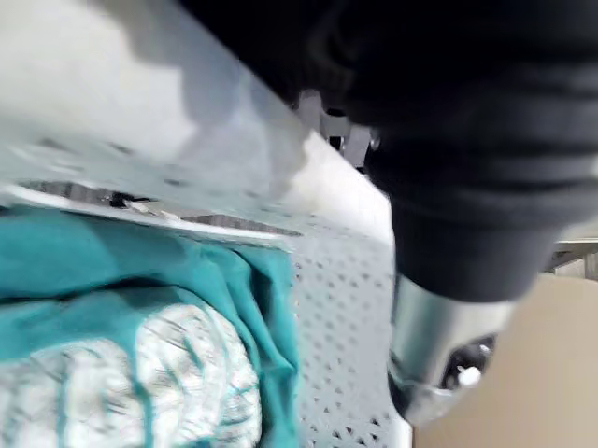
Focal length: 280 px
**Question:** Verify: point (562,337) has smaller depth from the camera than point (326,187).
**Answer:** No.

**Question:** From where this photo was taken, how far away is point (316,152) (centimeters)? No need to be exact.
**Answer:** 8 cm.

**Question:** What distance separates point (349,189) from point (562,337) (centimeters)? No need to be exact.
**Answer:** 33 cm.

**Question:** From this vantage point, how far off is point (480,313) (centimeters)? No need to be exact.
**Answer:** 7 cm.

